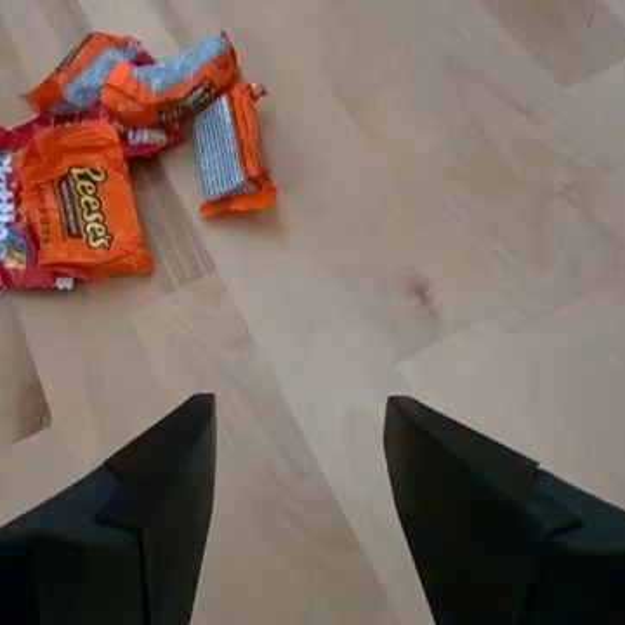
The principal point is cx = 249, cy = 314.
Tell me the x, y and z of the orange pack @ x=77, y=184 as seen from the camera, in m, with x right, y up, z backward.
(-0.082, 0.061, -0.260)
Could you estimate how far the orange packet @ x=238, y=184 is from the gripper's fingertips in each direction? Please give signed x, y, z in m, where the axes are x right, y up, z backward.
(-0.017, 0.078, -0.143)
